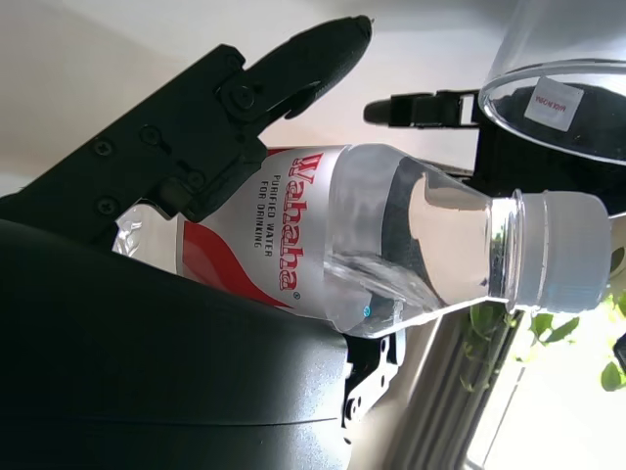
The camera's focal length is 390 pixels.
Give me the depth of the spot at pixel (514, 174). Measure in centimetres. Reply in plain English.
About 22.4 cm from the camera.
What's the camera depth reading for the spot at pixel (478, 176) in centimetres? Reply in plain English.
24.3 cm, roughly.
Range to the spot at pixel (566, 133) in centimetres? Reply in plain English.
About 13.2 cm.
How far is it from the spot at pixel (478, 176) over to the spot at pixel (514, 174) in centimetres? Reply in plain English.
Just about 2.3 cm.
